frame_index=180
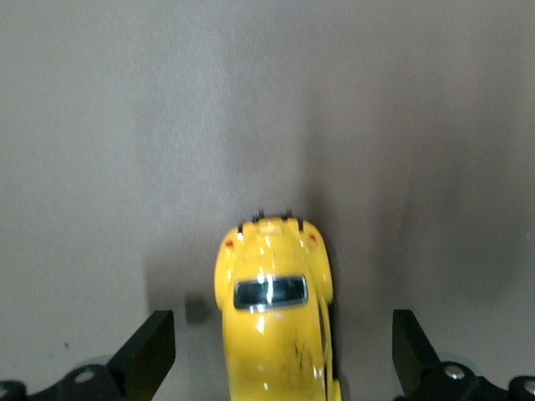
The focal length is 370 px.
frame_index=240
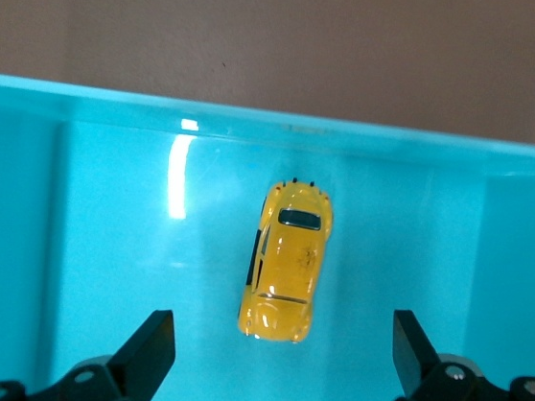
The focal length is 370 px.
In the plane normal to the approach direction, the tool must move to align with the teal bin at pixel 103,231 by 5in left and 1in up.
